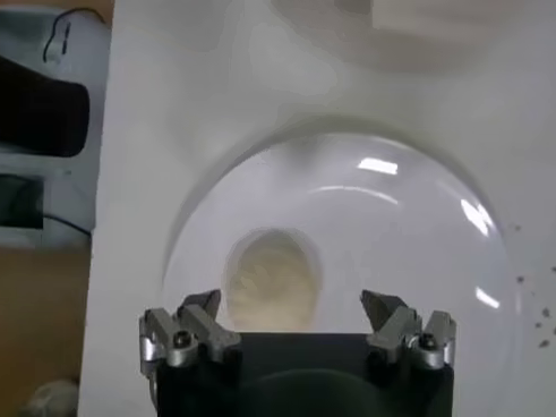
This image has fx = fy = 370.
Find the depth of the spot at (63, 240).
The spot at (63, 240) sits about 33.1 inches away.
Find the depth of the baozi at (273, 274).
The baozi at (273, 274) sits about 13.2 inches away.
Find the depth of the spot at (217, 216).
The spot at (217, 216) sits about 12.8 inches away.
